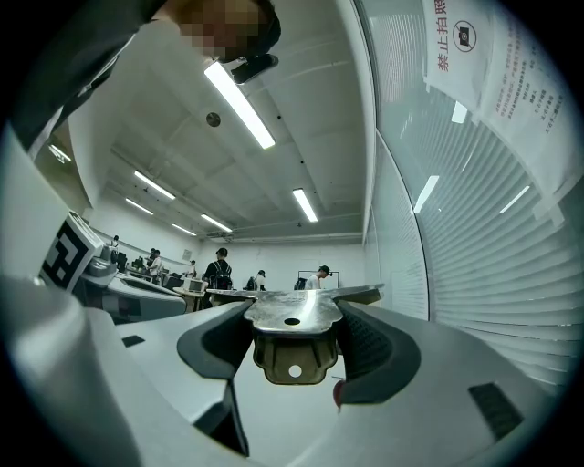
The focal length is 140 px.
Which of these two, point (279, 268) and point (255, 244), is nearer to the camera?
point (279, 268)

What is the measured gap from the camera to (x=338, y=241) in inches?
167.57

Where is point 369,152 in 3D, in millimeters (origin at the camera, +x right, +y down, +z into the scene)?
(897, -1003, 1407)

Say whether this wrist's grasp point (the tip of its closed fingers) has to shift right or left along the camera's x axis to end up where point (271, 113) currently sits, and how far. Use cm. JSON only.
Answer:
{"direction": "left", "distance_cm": 39.4}

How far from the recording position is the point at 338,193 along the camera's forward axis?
3514mm

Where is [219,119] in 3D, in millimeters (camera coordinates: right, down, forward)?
(-927, -1427, 1280)

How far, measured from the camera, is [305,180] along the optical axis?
10.999 feet

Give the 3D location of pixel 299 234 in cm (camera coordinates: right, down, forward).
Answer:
(17.3, -2.6, 478.8)

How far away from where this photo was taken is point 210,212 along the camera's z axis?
16.751 feet

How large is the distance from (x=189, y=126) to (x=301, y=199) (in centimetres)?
288.8

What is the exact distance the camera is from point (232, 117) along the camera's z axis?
195.2cm

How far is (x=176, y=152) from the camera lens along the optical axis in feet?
8.441

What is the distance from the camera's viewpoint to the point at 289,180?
11.197 ft

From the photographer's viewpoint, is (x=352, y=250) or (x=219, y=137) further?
(x=352, y=250)

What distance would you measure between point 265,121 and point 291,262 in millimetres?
3933

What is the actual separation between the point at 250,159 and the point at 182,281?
3710 millimetres

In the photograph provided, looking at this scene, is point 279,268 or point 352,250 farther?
point 279,268

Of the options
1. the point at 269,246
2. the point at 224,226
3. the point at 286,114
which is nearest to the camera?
the point at 286,114

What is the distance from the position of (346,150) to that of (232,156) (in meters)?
2.512

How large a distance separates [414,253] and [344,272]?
3409mm

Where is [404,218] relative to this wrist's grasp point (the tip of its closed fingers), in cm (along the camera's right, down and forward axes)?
(66.3, -15.6, 59.0)

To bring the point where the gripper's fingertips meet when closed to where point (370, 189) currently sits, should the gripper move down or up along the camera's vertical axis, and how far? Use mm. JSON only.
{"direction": "up", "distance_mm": 652}

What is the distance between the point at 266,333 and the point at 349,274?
158.94 inches

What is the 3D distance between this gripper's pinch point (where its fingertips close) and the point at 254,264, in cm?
545.8

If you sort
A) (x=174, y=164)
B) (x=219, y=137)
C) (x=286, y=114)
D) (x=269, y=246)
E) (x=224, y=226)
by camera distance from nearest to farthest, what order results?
(x=286, y=114)
(x=219, y=137)
(x=174, y=164)
(x=224, y=226)
(x=269, y=246)

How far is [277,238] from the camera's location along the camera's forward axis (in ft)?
15.085

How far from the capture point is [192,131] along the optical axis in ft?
7.014
